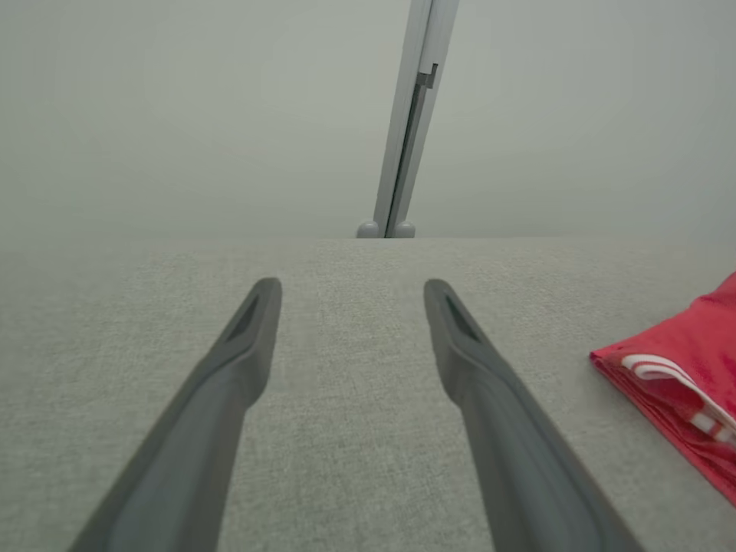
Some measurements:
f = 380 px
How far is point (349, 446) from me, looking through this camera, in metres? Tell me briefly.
The depth of point (349, 446) is 0.172 meters.
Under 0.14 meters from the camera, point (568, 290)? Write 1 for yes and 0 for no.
0
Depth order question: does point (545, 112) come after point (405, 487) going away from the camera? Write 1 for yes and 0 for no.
1
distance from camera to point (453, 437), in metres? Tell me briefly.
Relative to the camera, point (453, 437) sits at a depth of 0.183 meters.
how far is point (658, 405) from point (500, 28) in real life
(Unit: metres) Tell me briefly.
Measured point to point, point (500, 28) and point (658, 405) are 0.542 meters apart.
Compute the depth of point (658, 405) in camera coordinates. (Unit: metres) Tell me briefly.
Along the camera's viewing axis, point (658, 405) is 0.209 meters out.
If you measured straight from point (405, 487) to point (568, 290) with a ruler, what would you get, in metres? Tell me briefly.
Point (405, 487) and point (568, 290) are 0.232 meters apart.
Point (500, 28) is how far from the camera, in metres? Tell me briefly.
Point (500, 28) is at a depth of 0.531 meters.
